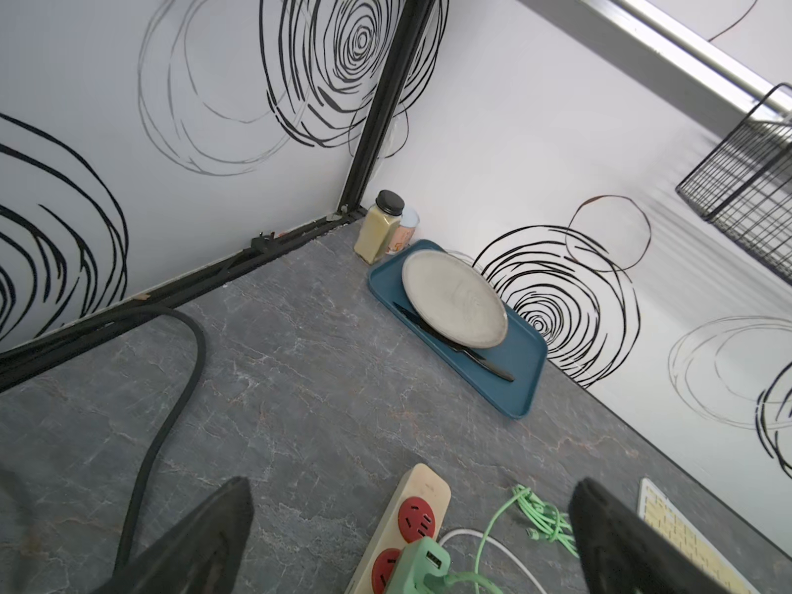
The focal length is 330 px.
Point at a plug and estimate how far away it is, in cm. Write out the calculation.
Location: (423, 562)
Edges: (395, 565), (449, 565)
Size in pixels = 449 - 395 = 54 px
True size ≈ 4.0 cm
Depth = focal length · true size / size in pixels = 330 · 4.0 / 54 = 24.4 cm
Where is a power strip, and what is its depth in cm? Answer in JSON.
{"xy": [420, 483], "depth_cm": 32.3}
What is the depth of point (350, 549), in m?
0.288
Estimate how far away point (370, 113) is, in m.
0.568
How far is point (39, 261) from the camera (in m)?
0.287
